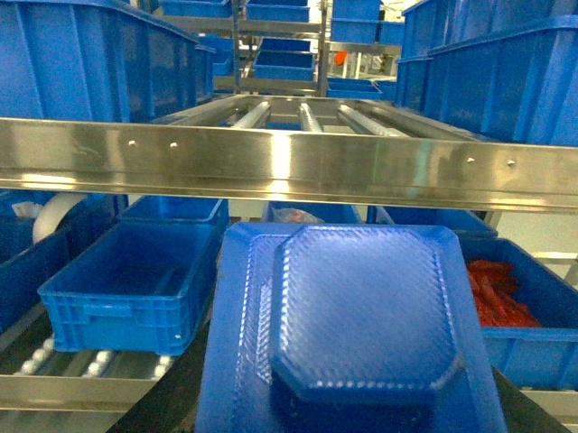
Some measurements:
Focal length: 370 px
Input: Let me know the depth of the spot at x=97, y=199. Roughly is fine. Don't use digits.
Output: One hundred thirty-one centimetres.
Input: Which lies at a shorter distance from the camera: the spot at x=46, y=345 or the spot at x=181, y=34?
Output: The spot at x=181, y=34.
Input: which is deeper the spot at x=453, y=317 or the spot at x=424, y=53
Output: The spot at x=424, y=53.
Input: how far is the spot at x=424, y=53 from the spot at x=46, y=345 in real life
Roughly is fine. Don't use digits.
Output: One hundred twenty-six centimetres.
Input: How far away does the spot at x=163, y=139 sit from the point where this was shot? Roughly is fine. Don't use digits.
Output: Forty-nine centimetres.
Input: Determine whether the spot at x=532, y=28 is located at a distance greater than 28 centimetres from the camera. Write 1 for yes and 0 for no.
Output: 1
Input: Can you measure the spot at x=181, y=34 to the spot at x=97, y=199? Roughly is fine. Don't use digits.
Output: Eighty-one centimetres.
